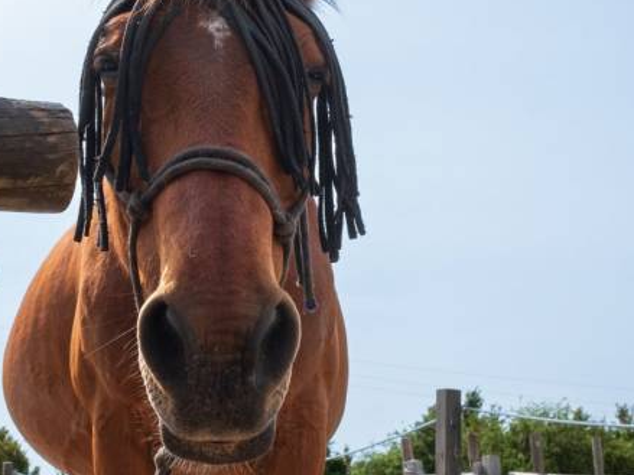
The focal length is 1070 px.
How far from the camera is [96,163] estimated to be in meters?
2.52

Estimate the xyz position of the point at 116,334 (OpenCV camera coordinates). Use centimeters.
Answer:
(-56, 27, 297)

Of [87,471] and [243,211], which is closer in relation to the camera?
[243,211]

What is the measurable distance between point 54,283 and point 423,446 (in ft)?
57.3

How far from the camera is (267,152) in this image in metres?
2.15

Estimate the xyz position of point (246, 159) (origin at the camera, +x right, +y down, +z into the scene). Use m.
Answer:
(-0.13, -0.15, 2.01)

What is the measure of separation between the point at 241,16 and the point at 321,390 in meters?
1.23

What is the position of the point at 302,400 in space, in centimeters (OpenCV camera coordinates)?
(-4, 45, 299)

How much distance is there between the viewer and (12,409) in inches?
193

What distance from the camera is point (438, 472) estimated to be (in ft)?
22.9

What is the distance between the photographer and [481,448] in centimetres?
2074

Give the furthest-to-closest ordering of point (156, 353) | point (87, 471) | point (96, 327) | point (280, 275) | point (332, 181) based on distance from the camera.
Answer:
1. point (87, 471)
2. point (96, 327)
3. point (332, 181)
4. point (280, 275)
5. point (156, 353)

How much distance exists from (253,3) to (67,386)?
1985 millimetres

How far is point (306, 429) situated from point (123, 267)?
0.68 m

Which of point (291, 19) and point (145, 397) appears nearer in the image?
point (291, 19)

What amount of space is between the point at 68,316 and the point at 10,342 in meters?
1.29

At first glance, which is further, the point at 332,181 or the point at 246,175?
the point at 332,181

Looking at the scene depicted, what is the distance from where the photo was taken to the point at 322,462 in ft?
10.0

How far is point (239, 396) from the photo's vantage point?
1776mm

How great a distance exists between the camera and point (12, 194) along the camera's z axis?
1.64 m

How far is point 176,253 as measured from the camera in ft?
6.13

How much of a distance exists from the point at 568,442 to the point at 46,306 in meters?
17.7

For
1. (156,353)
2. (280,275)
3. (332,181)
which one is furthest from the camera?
(332,181)
